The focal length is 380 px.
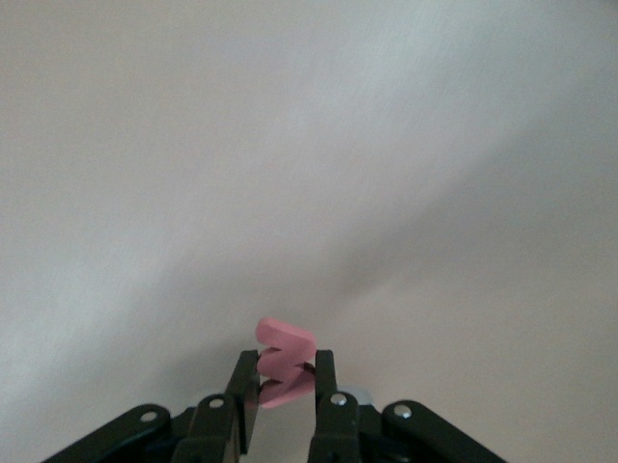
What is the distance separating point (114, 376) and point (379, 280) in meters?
0.190

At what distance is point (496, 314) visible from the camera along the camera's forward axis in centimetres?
24.9

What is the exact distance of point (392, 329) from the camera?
0.818 feet

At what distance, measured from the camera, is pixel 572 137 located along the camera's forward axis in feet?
0.770

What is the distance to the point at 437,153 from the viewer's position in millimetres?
235

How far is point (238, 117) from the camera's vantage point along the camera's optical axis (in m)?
0.232

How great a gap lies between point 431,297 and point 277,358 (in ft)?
0.446

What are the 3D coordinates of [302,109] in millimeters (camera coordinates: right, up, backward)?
(-5, 77, -232)

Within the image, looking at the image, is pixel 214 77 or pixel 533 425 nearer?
pixel 214 77

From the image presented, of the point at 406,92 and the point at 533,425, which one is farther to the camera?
the point at 533,425

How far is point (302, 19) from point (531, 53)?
14.3 cm

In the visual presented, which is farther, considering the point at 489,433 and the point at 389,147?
the point at 489,433

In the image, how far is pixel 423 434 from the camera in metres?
0.098

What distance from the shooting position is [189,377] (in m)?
0.252

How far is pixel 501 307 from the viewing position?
0.248 meters

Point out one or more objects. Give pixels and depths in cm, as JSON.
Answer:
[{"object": "pink foam letter", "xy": [285, 363], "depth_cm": 14.8}]

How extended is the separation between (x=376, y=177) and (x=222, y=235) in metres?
0.105

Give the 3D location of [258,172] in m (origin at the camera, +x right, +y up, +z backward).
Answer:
(-0.033, 0.038, -0.236)
